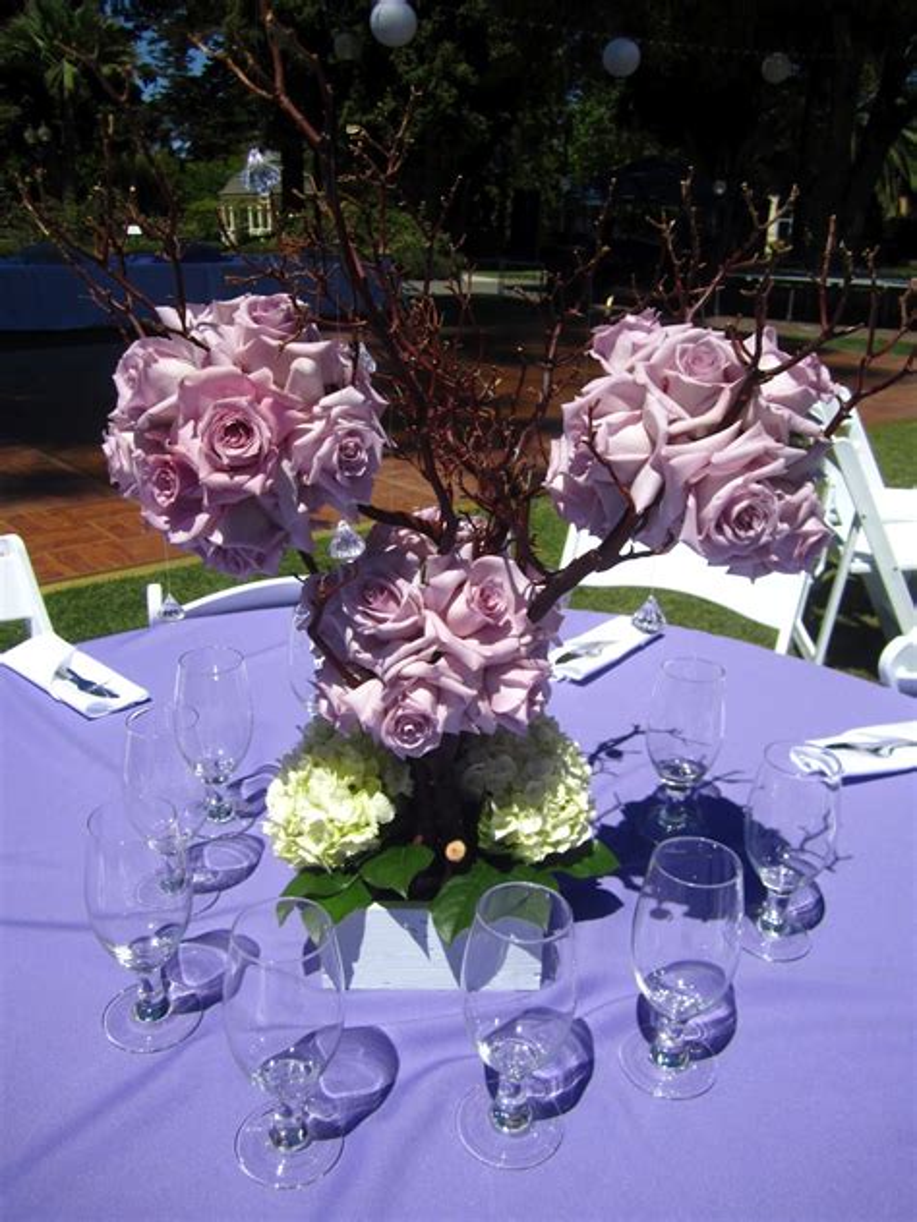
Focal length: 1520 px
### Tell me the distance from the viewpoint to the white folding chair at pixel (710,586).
81.0 inches from the camera.

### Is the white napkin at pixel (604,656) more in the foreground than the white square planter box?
no

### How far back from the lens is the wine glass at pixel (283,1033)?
I'd say 37.7 inches.

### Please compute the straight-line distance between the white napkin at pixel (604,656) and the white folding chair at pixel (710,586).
18.1 inches

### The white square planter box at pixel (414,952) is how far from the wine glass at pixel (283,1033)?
Roughly 6.3 inches in a straight line.

